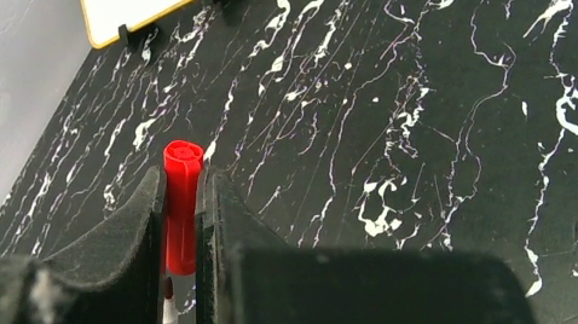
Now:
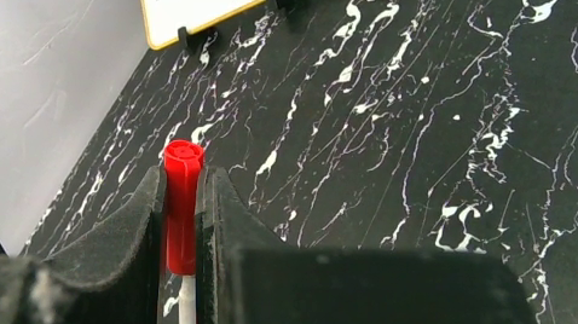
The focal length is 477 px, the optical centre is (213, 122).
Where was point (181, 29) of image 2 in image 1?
[122, 27]
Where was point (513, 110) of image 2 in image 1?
[423, 90]
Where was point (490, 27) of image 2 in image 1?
[403, 14]
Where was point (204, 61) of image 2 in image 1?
[146, 57]
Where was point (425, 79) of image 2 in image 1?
[348, 65]
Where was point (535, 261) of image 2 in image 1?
[442, 226]
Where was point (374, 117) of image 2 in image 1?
[303, 104]
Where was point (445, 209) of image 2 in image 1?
[366, 185]
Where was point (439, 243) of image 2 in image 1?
[361, 217]
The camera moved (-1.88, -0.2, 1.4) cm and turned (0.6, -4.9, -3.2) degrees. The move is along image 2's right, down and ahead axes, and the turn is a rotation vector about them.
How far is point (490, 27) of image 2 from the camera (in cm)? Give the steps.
Match in image 1: (403, 14)
Lens distortion: small
With the camera's turn undone = (403, 14) rotated by (-0.6, 4.9, 3.2) degrees = (457, 27)
Parallax in x = 457 - 490 = -33 px
Pixels from centre = 457 - 213 = 244 px
Depth = (focal length * move right - pixels from centre * move ahead) / parallax = (477 * (-1.88) - 244 * 1.4) / (-33) = (-896.76 - 341.6) / (-33) = -1238.36 / (-33) = 37.5 cm
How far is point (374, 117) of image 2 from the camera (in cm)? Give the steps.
Match in image 1: (303, 104)
Lens distortion: small
With the camera's turn undone = (303, 104) rotated by (-0.6, 4.9, 3.2) degrees = (347, 115)
Parallax in x = 347 - 374 = -27 px
Pixels from centre = 347 - 213 = 134 px
Depth = (focal length * move right - pixels from centre * move ahead) / parallax = (477 * (-1.88) - 134 * 1.4) / (-27) = (-896.76 - 187.6) / (-27) = -1084.36 / (-27) = 40.2 cm
